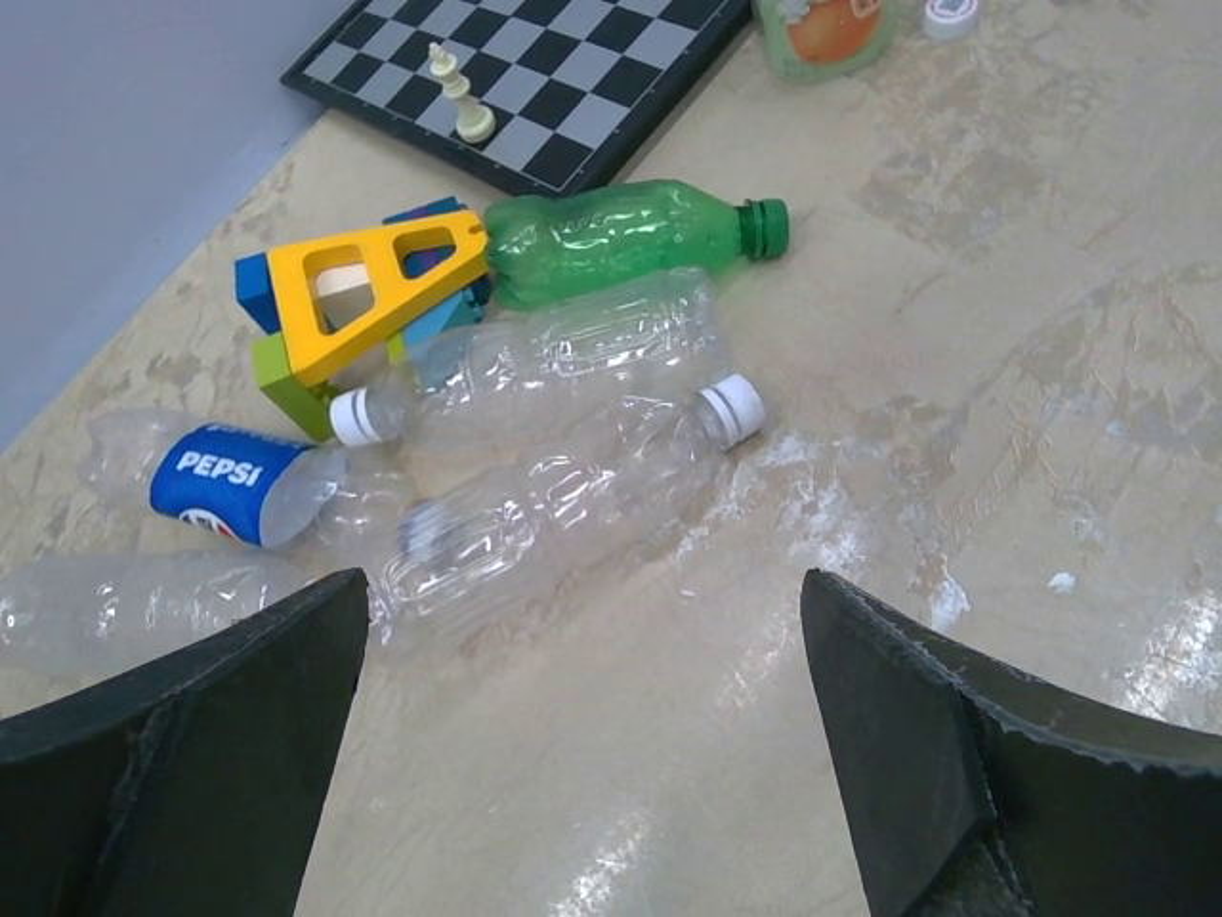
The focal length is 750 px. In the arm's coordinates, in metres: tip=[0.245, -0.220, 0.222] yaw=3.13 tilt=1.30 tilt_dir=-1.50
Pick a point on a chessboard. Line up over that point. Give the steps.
Chessboard: at (579, 77)
Going straight down, the gripper lands at: (737, 711)
Error right in the image ~ -0.070 m
Error up in the image ~ 0.392 m
Image right, in the arm's axes = (cos(yaw), sin(yaw)) = (cos(3.13), sin(3.13)) = (-1.000, 0.012)
Image up, in the arm's axes = (-sin(yaw), cos(yaw)) = (-0.012, -1.000)
Move = error right * image right + error up * image up = -0.070 * (-1.000, 0.012) + 0.392 * (-0.012, -1.000) = (0.065, -0.393) m
Target = tip + move = (0.245, -0.220) + (0.065, -0.393) = (0.310, -0.613) m
Length of the move = sqrt(0.065**2 + (-0.393)**2) = 0.398 m
Already lined up (within 0.02 m)? 0.398 >= 0.02, so no
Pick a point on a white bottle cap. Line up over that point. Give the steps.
White bottle cap: at (736, 400)
Going straight down, the gripper lands at: (737, 711)
Error right in the image ~ 0.014 m
Error up in the image ~ 0.136 m
Image right, in the arm's axes = (cos(yaw), sin(yaw)) = (cos(3.13), sin(3.13)) = (-1.000, 0.012)
Image up, in the arm's axes = (-sin(yaw), cos(yaw)) = (-0.012, -1.000)
Move = error right * image right + error up * image up = 0.014 * (-1.000, 0.012) + 0.136 * (-0.012, -1.000) = (-0.016, -0.136) m
Target = tip + move = (0.245, -0.220) + (-0.016, -0.136) = (0.229, -0.356) m
Length of the move = sqrt((-0.016)**2 + (-0.136)**2) = 0.137 m
Already lined up (within 0.02 m)? 0.137 >= 0.02, so no
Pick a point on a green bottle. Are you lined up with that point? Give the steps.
Green bottle: at (569, 247)
Going straight down, the gripper lands at: (737, 711)
Error right in the image ~ -0.062 m
Error up in the image ~ 0.224 m
Image right, in the arm's axes = (cos(yaw), sin(yaw)) = (cos(3.13), sin(3.13)) = (-1.000, 0.012)
Image up, in the arm's axes = (-sin(yaw), cos(yaw)) = (-0.012, -1.000)
Move = error right * image right + error up * image up = -0.062 * (-1.000, 0.012) + 0.224 * (-0.012, -1.000) = (0.059, -0.225) m
Target = tip + move = (0.245, -0.220) + (0.059, -0.225) = (0.304, -0.445) m
Length of the move = sqrt(0.059**2 + (-0.225)**2) = 0.233 m
Lined up (within 0.02 m)? 0.233 >= 0.02, so no
